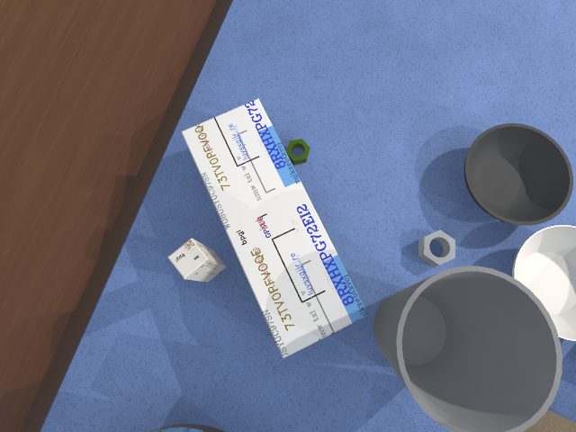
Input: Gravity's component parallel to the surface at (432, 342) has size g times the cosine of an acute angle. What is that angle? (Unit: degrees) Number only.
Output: 90
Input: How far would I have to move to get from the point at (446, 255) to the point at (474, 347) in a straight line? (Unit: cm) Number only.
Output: 7.4
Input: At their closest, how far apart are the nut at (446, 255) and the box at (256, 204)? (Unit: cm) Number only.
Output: 7.1
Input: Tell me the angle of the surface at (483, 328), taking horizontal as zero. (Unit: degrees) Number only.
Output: 83
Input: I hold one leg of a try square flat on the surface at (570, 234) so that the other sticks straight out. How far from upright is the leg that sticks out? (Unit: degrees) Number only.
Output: 60
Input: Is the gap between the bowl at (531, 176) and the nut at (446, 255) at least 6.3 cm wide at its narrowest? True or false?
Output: False.
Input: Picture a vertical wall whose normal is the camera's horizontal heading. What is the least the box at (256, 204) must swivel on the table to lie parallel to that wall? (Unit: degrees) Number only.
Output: 64
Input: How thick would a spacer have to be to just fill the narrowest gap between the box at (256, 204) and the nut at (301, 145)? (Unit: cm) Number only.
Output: 0.7
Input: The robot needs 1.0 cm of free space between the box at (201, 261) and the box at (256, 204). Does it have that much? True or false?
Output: True.
